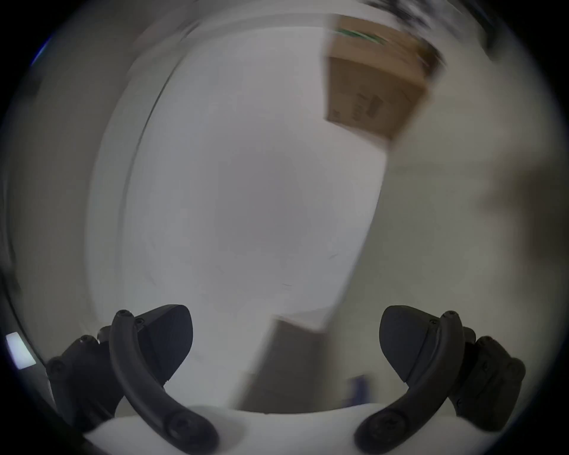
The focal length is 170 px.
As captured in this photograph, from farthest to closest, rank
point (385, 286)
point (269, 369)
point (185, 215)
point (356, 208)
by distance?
point (185, 215) → point (356, 208) → point (269, 369) → point (385, 286)

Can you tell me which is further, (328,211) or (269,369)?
(328,211)

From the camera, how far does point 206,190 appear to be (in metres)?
1.27

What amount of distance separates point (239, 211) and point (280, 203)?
32.1 centimetres

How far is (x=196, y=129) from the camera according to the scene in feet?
4.12

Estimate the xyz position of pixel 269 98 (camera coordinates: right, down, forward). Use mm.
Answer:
(-125, -1054, 1107)

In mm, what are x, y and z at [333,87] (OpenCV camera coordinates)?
(266, -762, 676)

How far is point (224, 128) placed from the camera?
1.20 meters

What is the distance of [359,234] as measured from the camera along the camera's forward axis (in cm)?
108.4

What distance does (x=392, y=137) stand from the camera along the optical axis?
0.88m

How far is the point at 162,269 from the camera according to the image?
1451 millimetres

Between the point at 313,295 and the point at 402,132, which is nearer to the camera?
the point at 402,132

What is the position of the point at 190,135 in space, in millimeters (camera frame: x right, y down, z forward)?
(-884, -869, 1272)

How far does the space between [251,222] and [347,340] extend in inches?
38.28

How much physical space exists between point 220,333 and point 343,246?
4.604 ft

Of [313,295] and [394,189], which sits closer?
[394,189]

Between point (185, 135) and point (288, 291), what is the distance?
168.8 cm

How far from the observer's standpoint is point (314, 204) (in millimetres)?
1129

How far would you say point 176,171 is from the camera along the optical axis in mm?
1326

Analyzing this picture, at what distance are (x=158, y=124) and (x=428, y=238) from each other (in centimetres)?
249.8

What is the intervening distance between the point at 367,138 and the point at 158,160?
1.96 m

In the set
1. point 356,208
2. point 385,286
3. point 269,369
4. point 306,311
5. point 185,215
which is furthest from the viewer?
point 185,215

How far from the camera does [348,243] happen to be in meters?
1.10
